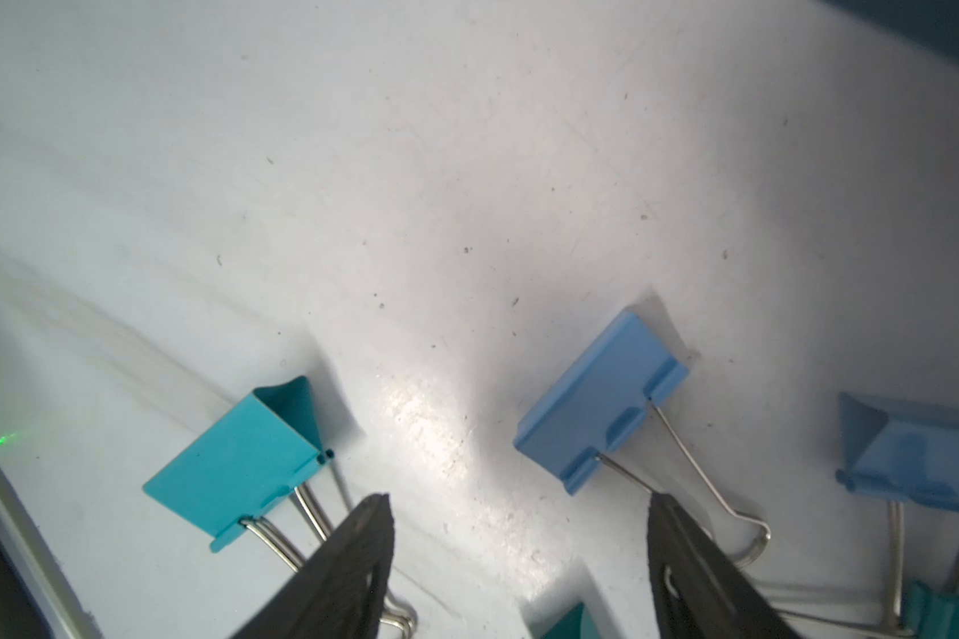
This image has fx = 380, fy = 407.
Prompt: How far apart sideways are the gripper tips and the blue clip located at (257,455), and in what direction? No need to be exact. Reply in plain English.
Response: Seen from the wrist camera, the blue clip located at (257,455) is offset from the fingertips by 0.08 metres left.

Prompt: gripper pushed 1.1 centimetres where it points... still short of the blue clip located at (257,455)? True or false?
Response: True

